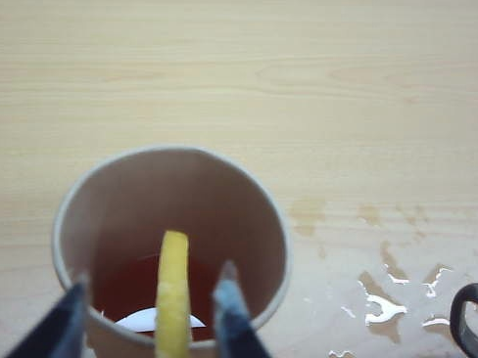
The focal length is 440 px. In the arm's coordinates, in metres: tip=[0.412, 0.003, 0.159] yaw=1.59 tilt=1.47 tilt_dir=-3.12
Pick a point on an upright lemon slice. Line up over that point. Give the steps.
Upright lemon slice: at (172, 293)
Spot straight below the gripper: (149, 302)
Error right in the image ≈ 0.005 m
Error up in the image ≈ 0.001 m
Image right, in the arm's axes = (cos(yaw), sin(yaw)) = (cos(1.59), sin(1.59)) = (-0.019, 1.000)
Image up, in the arm's axes = (-sin(yaw), cos(yaw)) = (-1.000, -0.019)
Move = error right × image right + error up × image up = 0.005 × (-0.019, 1.000) + 0.001 × (-1.000, -0.019) = (-0.001, 0.005) m
Goal = tip + move = (0.412, 0.003) + (-0.001, 0.005) = (0.411, 0.008) m
Length of the move = √((-0.001)² + 0.005²) = 0.005 m
Lined up already (within 0.02 m)? 0.005 < 0.02, so yes
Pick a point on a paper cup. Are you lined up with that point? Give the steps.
Paper cup: at (169, 183)
Spot straight below the gripper: (149, 302)
Error right in the image ≈ 0.000 m
Error up in the image ≈ 0.073 m
Image right, in the arm's axes = (cos(yaw), sin(yaw)) = (cos(1.59), sin(1.59)) = (-0.019, 1.000)
Image up, in the arm's axes = (-sin(yaw), cos(yaw)) = (-1.000, -0.019)
Move = error right × image right + error up × image up = 0.000 × (-0.019, 1.000) + 0.073 × (-1.000, -0.019) = (-0.073, -0.001) m
Goal = tip + move = (0.412, 0.003) + (-0.073, -0.001) = (0.339, 0.002) m
Length of the move = √((-0.073)² + (-0.001)²) = 0.073 m
Lined up (within 0.02 m)? 0.073 ≥ 0.02, so no
